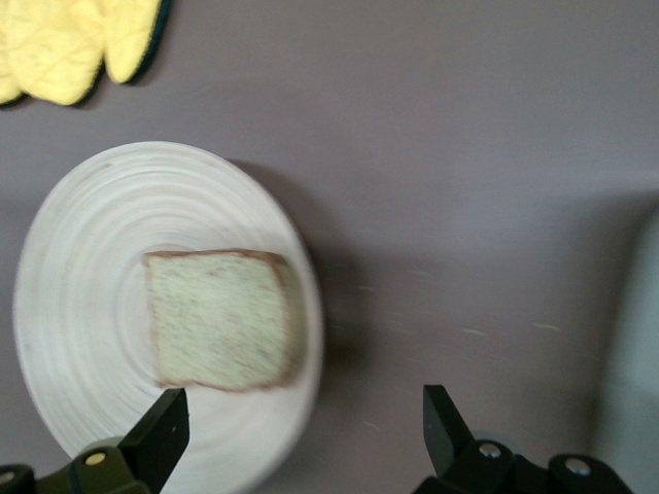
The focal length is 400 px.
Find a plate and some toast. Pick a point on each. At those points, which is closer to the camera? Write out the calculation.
Plate: at (82, 268), depth ≈ 37.6 cm
Toast: at (219, 321), depth ≈ 32.2 cm
Compare the depths: 32.2 < 37.6
Closer to the camera: toast
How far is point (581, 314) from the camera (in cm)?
26.6
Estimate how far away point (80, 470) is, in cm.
9.9
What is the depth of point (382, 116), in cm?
30.6
